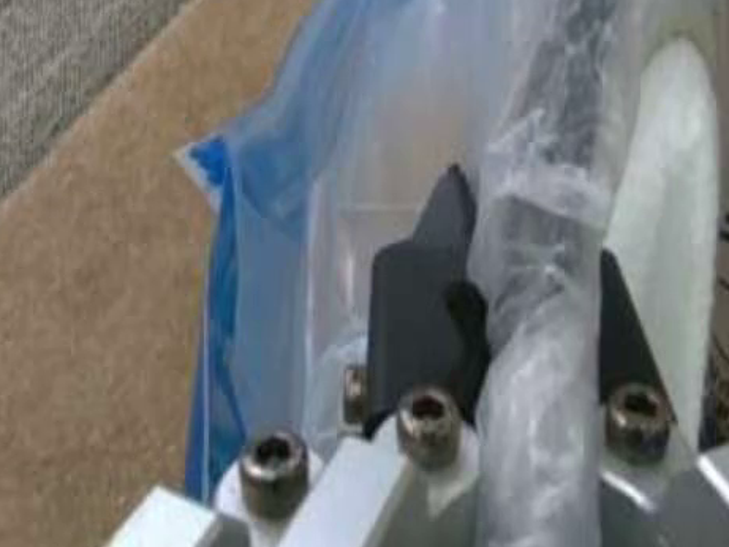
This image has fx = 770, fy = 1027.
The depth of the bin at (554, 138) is 11.3 centimetres.
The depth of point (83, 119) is 51.5 centimetres.
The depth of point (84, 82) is 52.8 centimetres.
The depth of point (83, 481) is 42.7 centimetres.
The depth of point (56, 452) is 43.3 centimetres.
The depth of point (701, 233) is 14.0 centimetres.
